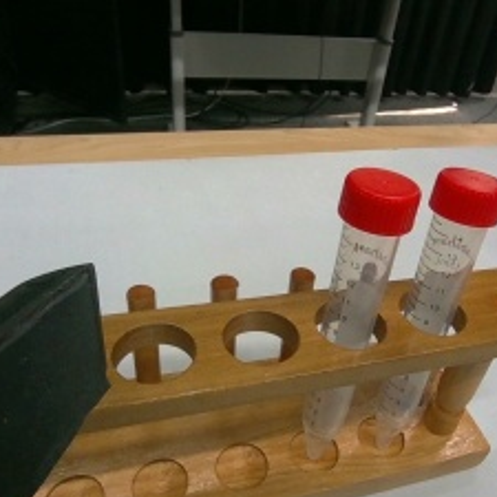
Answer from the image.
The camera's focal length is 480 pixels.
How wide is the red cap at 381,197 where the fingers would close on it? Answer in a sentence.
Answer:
The real-world width of the red cap at 381,197 is close to 0.020 m.
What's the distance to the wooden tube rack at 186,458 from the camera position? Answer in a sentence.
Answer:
The range from the camera to the wooden tube rack at 186,458 is 0.185 m.
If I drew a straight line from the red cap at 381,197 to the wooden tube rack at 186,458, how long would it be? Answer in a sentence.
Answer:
The segment joining the red cap at 381,197 and the wooden tube rack at 186,458 has a length of 0.128 m.
